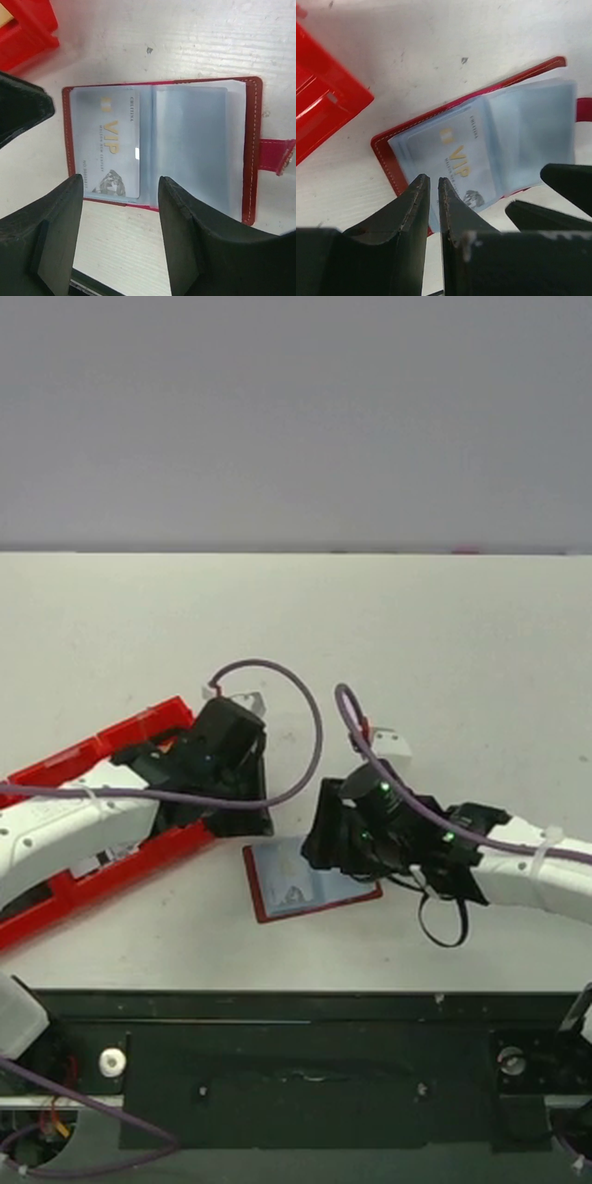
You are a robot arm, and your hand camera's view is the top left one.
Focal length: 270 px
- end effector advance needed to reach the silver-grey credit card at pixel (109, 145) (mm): 64
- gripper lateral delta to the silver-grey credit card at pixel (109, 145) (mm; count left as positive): 10
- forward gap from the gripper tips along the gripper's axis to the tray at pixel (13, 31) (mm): 112
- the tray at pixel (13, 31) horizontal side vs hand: left
